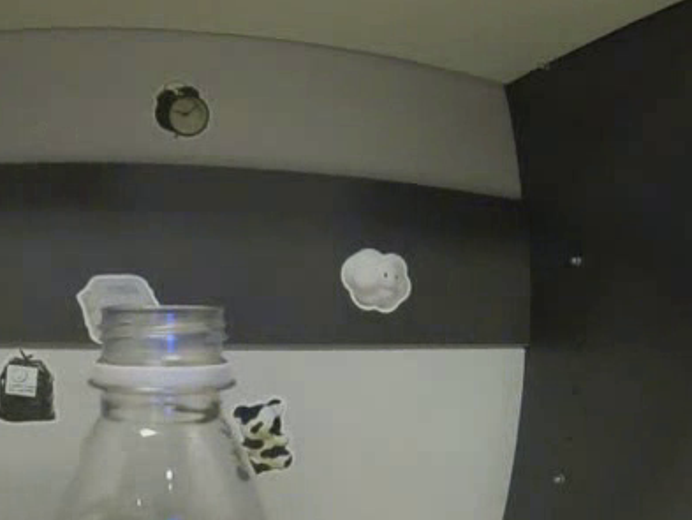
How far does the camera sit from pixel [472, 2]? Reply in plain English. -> About 31.6 centimeters.
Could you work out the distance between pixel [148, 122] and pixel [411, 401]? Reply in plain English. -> They're about 25.5 centimeters apart.
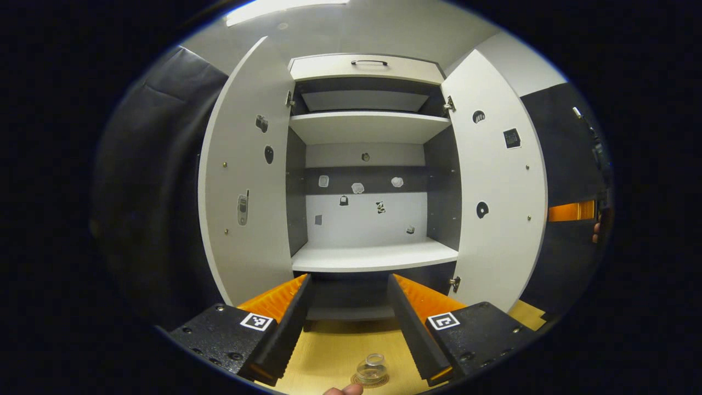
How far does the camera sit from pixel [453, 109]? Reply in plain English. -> About 38.7 centimeters.
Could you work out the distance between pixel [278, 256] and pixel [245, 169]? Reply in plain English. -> They're about 21.7 centimeters apart.
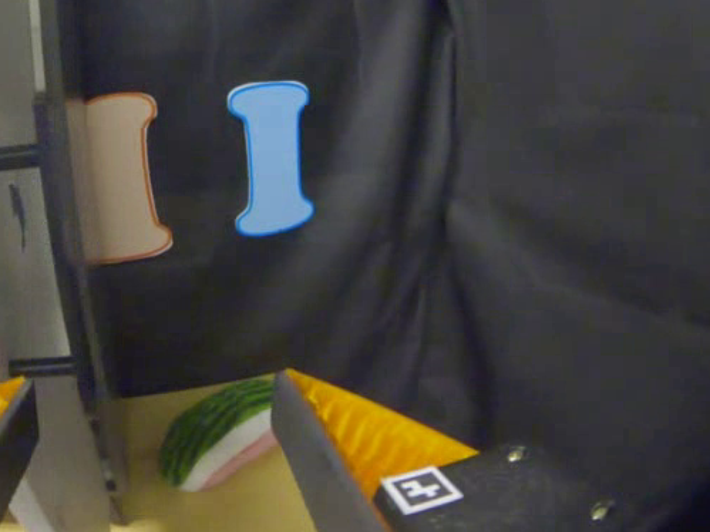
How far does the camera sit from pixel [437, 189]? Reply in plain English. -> About 91.1 centimeters.
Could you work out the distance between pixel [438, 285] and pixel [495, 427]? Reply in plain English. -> They're about 42.0 centimeters apart.
